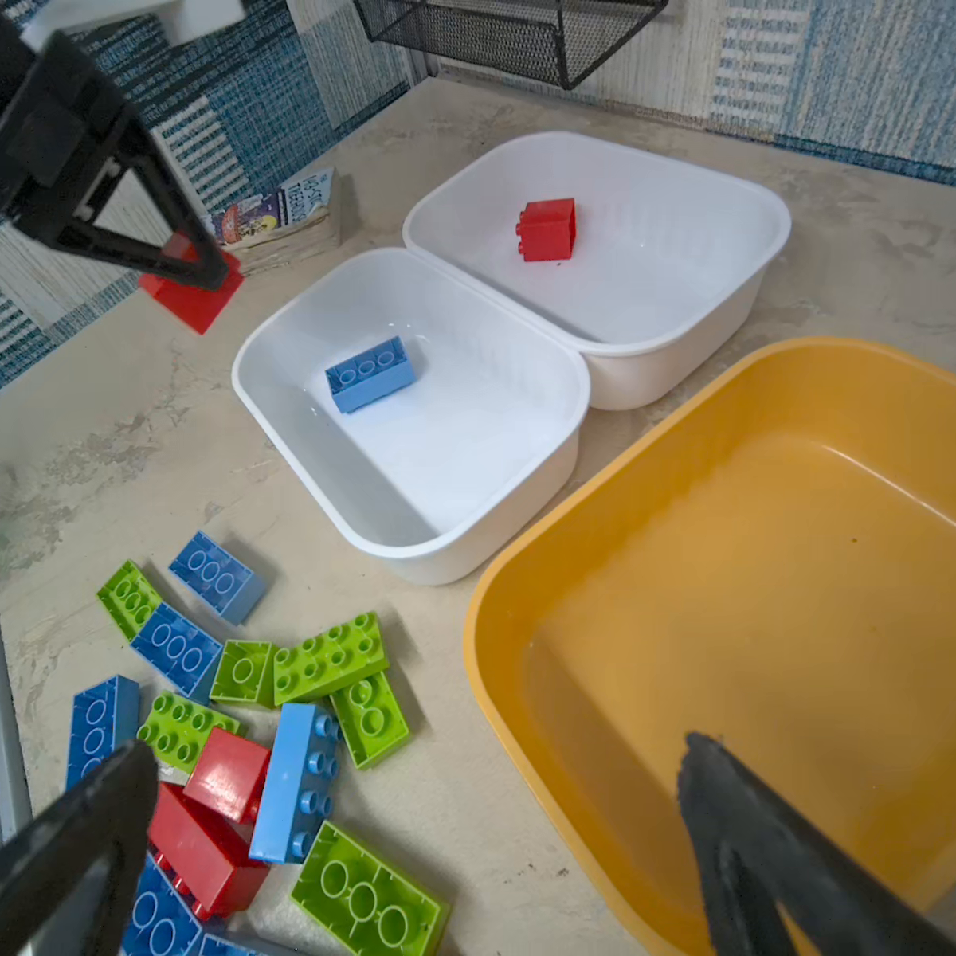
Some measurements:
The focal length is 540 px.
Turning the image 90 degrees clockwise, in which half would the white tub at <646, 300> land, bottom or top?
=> bottom
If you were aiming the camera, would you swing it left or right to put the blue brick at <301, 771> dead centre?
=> left
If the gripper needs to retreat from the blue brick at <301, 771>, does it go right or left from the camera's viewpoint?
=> right
